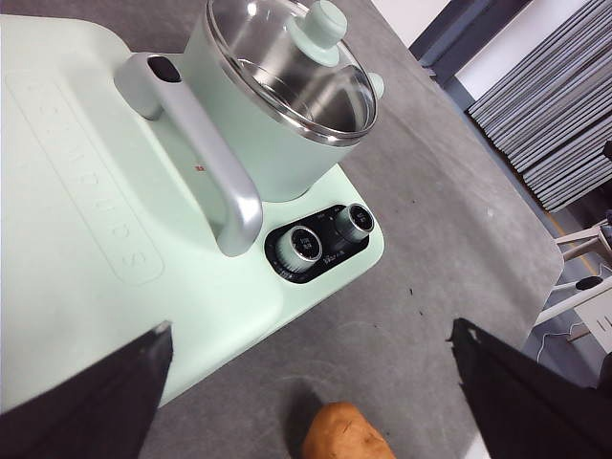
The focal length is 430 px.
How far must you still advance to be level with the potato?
0.127 m
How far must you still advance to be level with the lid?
0.234 m
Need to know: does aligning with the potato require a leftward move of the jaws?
nope
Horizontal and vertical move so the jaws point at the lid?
left: 0.007 m / up: 0.084 m
